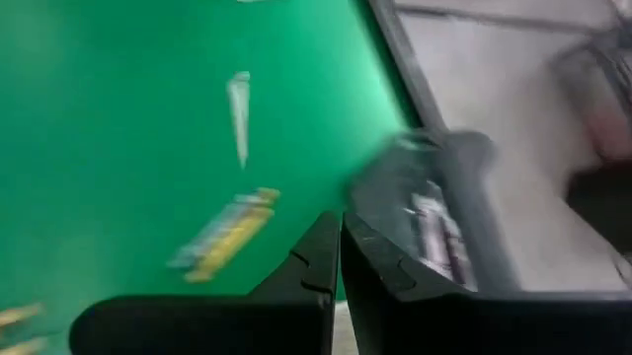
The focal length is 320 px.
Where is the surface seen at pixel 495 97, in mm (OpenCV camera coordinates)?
(1118, -482, 1967)

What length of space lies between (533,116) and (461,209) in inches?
86.56

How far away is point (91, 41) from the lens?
26.3cm

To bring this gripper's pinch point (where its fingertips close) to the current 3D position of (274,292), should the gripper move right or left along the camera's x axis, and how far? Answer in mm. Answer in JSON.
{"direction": "left", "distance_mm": 18}

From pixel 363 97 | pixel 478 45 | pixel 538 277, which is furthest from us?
pixel 478 45

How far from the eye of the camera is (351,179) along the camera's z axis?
0.309 meters

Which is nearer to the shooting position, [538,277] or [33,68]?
[33,68]

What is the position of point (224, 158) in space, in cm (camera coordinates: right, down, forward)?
(-7.8, -1.5, 27.9)

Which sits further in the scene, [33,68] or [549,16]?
[549,16]

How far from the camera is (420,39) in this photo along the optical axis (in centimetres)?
182.8

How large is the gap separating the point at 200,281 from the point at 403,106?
0.297 meters

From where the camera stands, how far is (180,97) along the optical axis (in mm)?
280

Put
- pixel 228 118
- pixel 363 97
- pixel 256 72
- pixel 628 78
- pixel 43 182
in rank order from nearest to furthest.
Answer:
pixel 43 182
pixel 228 118
pixel 256 72
pixel 363 97
pixel 628 78

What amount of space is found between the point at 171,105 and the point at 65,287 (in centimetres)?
15.5

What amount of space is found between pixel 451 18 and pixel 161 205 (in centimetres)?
230.0

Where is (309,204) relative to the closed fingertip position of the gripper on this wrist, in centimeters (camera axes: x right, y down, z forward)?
(-1.5, 0.9, 19.0)

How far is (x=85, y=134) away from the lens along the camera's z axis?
240mm

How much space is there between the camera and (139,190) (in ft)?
0.799

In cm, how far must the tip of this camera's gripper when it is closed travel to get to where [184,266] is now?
17.5

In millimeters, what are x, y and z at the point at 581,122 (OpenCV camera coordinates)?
(1948, -381, 2313)

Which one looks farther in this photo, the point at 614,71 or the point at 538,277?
the point at 614,71

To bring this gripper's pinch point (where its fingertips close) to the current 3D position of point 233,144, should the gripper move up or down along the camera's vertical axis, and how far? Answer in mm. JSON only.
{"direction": "up", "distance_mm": 46}

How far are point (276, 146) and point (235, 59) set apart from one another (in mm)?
97

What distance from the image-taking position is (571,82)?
96.05 inches

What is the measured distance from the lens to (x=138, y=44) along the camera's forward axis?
0.279 meters

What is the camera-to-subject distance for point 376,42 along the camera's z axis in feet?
1.339

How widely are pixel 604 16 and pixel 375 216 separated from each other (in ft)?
14.037
